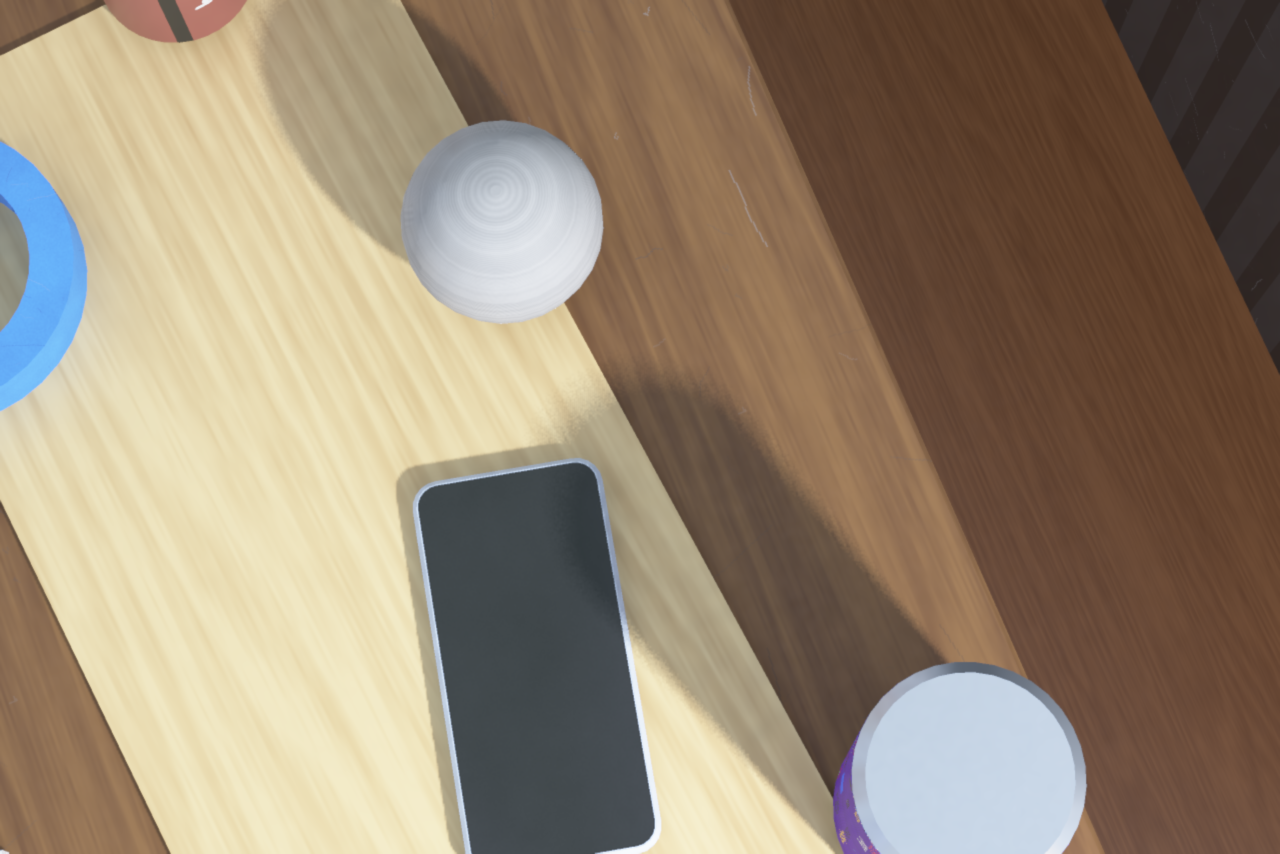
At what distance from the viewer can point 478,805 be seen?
3.141 feet

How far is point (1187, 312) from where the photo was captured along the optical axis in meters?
1.740

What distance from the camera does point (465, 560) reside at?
978 mm

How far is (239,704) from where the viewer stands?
0.975 m

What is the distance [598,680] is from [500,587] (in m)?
0.049

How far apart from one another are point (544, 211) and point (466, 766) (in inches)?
7.76

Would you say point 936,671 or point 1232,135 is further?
point 1232,135

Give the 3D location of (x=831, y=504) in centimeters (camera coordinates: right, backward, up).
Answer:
(7.0, -99.2, -2.8)

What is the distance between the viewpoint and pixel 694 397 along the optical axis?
1002 millimetres

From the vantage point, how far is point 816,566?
987 mm

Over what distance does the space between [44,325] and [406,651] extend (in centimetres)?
17.6

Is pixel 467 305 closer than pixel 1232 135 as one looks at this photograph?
Yes

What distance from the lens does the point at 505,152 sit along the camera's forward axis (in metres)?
0.949

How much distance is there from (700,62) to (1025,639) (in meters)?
0.746

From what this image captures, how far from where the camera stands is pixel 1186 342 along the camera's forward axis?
1736 mm

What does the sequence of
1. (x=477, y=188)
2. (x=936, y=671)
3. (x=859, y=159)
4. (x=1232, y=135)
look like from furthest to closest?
(x=859, y=159)
(x=1232, y=135)
(x=477, y=188)
(x=936, y=671)

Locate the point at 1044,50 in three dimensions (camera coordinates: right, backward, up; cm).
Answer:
(26.5, -178.3, 24.6)
